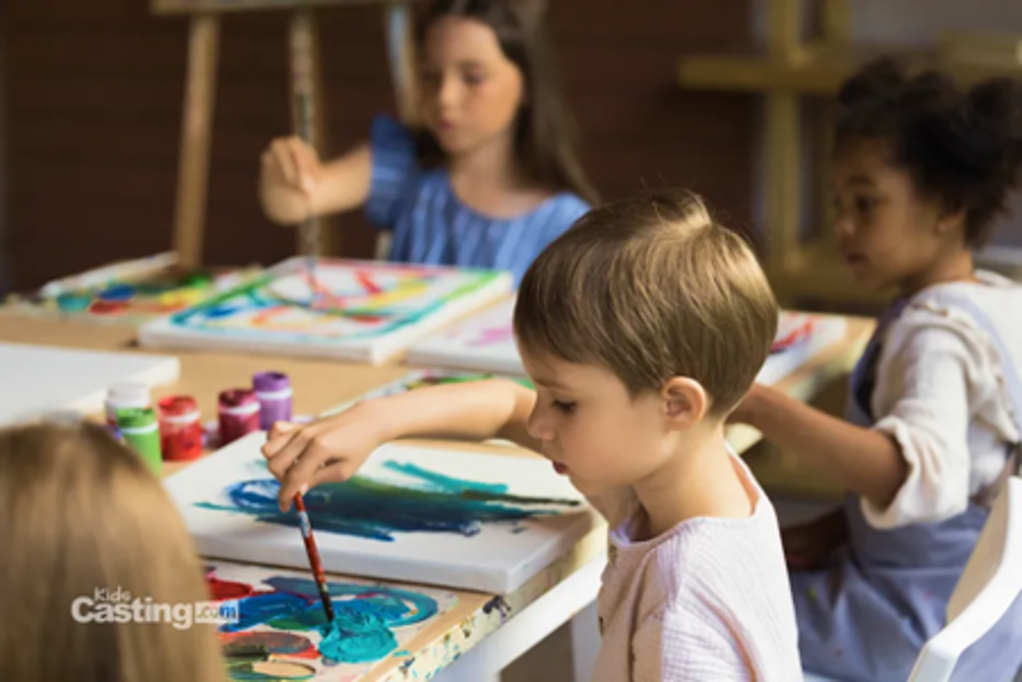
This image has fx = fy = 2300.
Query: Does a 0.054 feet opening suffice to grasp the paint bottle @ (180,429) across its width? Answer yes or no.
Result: no
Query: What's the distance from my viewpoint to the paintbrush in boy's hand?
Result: Roughly 6.0 feet.
